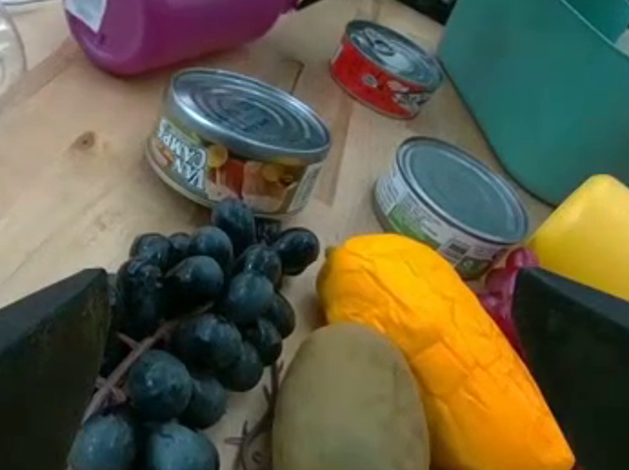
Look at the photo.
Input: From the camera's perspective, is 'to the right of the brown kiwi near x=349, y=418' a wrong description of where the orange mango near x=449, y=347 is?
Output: no
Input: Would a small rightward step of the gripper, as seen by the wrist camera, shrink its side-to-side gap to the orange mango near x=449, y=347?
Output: yes
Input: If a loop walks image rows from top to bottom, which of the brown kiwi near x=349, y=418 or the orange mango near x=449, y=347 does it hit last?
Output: the brown kiwi
